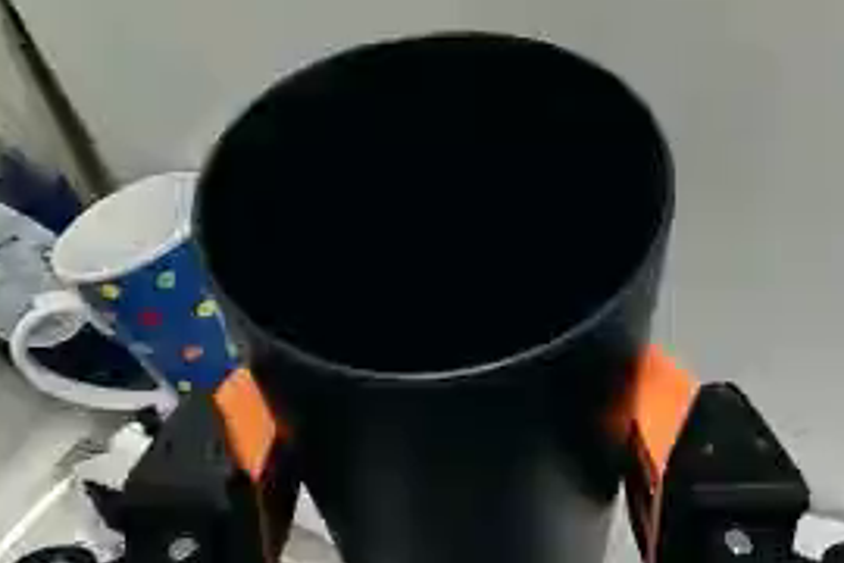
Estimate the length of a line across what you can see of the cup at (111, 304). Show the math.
Physical size ~ 11.7 cm
Opposite edges: (89, 207), (135, 408)
Size in the image = sqrt((135 - 89)**2 + (408 - 207)**2) = 206 px
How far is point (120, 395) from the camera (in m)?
0.420
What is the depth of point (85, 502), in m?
0.439
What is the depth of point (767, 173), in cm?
24.7
